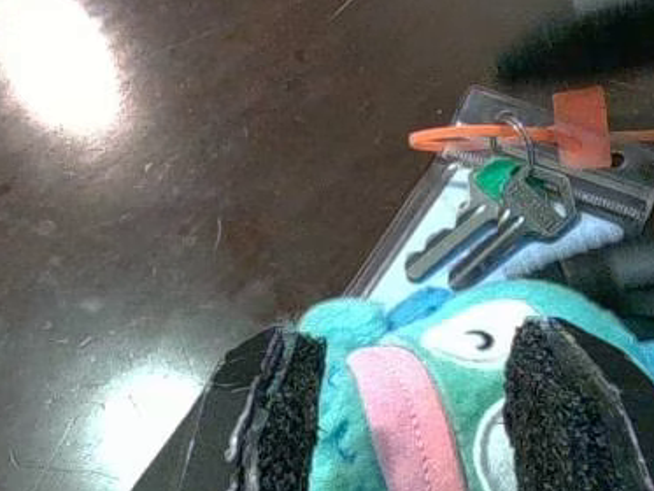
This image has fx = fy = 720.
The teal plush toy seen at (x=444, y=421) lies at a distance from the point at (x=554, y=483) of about 0.038 meters.
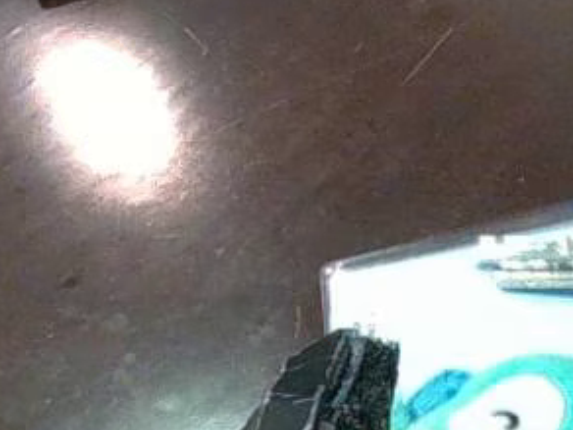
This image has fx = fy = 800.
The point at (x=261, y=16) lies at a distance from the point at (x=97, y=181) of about 0.103 meters.
